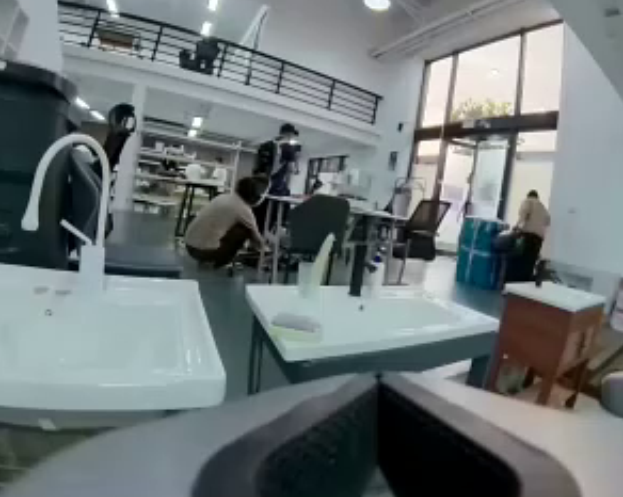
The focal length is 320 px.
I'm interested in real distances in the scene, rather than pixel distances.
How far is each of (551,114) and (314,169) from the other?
15.253 feet

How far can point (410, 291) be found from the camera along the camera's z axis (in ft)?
3.75

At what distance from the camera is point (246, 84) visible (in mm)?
5316

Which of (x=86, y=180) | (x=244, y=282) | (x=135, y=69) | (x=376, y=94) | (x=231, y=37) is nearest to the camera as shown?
(x=86, y=180)

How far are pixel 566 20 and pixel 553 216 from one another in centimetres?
262.8

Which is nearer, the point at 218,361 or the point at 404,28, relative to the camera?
the point at 218,361

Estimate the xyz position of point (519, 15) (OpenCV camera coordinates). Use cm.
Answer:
(309.2, -359.4, 352.8)

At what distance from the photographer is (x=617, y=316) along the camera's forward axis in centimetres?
245.8

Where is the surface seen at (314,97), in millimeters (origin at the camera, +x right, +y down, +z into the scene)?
(-4, -2912, 5817)

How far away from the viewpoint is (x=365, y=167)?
21.403ft

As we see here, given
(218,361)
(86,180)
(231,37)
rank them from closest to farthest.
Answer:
(218,361) < (86,180) < (231,37)

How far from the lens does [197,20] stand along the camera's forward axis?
480.3 cm

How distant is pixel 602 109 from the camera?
2650 mm

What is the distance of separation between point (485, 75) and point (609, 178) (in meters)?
2.85

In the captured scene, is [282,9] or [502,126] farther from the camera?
[282,9]

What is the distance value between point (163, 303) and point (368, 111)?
6494mm

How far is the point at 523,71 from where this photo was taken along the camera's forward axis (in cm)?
380.8

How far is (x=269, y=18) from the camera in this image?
16.441 feet

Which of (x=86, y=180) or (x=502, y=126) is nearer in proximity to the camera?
(x=86, y=180)

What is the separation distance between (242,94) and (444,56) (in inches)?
154.98

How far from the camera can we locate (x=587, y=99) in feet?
9.21

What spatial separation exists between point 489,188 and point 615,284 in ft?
7.79

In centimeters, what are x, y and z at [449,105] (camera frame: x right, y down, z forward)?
(247.9, -263.8, 517.7)
